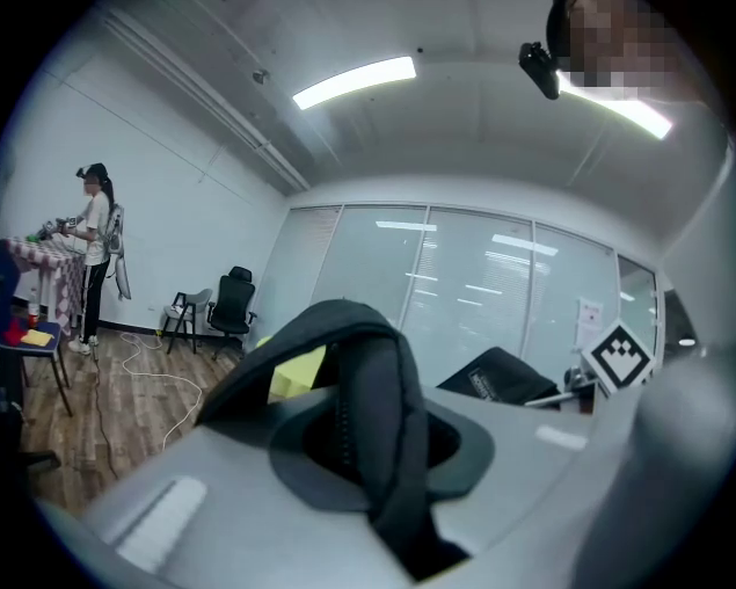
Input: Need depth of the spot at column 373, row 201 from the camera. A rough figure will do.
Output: 204 centimeters
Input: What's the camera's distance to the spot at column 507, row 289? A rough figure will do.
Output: 131 centimeters
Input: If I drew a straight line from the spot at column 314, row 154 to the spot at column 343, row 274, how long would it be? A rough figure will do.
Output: 223 centimeters
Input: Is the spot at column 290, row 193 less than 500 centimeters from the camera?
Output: yes
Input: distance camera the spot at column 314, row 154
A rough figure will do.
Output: 239 centimeters
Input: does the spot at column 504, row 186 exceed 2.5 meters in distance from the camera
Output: no
